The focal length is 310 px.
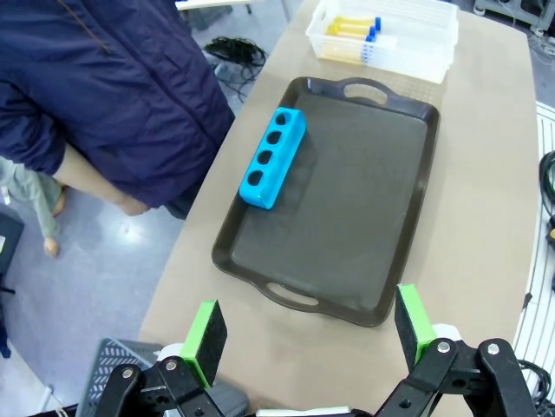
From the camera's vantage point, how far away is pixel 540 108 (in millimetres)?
593

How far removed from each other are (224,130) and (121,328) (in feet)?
4.459

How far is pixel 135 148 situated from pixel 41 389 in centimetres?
217.4

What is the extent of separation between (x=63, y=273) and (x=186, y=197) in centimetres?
159.8

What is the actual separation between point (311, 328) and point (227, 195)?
27.0 centimetres

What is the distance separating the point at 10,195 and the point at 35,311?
84.8 centimetres

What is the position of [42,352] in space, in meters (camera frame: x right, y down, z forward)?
(-1.661, 0.972, 1.603)

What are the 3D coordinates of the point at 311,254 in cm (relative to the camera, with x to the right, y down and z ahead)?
(4.9, 6.4, 48.1)

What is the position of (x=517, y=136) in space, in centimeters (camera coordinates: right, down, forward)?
(44.7, -14.4, 46.1)

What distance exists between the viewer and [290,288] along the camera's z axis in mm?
469

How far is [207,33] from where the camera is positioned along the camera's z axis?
208.4 cm

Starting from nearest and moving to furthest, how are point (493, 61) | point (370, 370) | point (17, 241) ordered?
point (370, 370)
point (493, 61)
point (17, 241)

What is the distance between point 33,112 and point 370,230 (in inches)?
24.35

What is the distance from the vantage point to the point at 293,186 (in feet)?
1.725

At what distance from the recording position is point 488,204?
1.449 ft

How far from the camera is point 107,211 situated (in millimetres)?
1824

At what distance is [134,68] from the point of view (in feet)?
1.558

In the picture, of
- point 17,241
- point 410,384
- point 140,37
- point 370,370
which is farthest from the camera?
point 17,241

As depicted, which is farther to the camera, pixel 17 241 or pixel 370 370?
pixel 17 241

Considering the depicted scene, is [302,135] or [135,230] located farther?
[135,230]

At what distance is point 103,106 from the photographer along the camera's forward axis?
1.567ft

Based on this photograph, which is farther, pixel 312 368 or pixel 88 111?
pixel 88 111

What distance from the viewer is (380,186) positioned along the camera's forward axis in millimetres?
491
